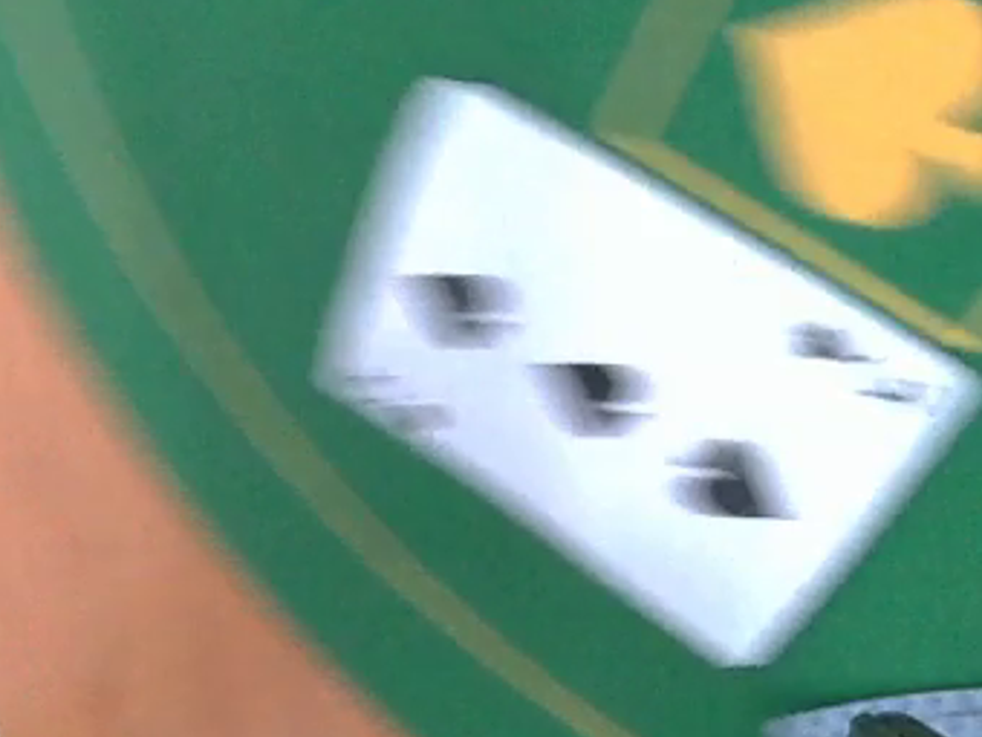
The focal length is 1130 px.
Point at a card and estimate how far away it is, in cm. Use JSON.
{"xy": [677, 403], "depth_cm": 17.1}
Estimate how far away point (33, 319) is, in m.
0.255
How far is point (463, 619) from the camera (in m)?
0.212
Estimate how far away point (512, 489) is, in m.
0.194
